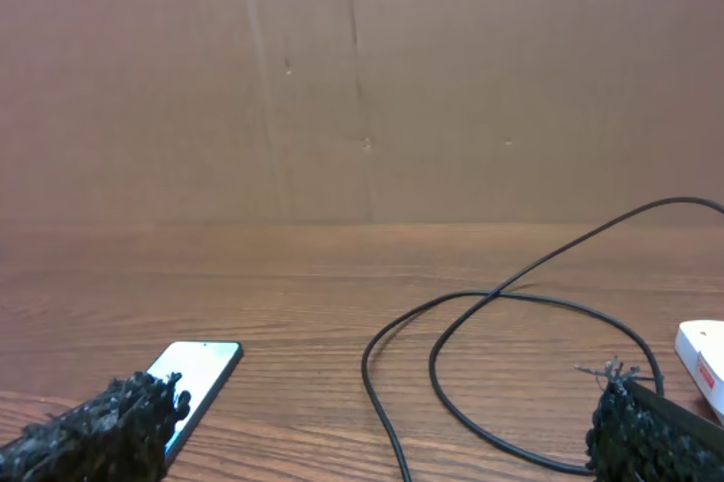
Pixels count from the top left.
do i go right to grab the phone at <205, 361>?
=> no
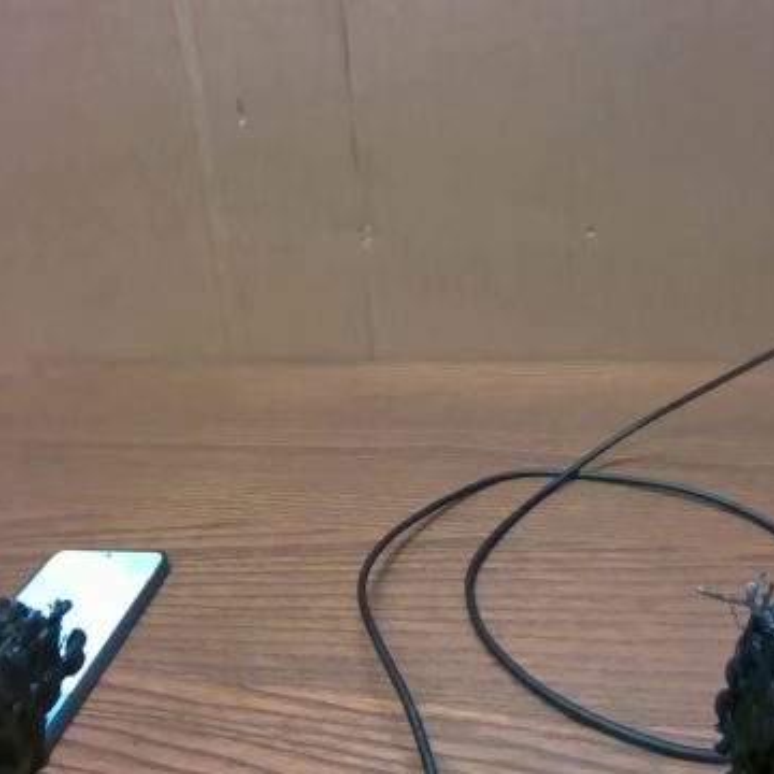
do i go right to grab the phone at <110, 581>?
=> no
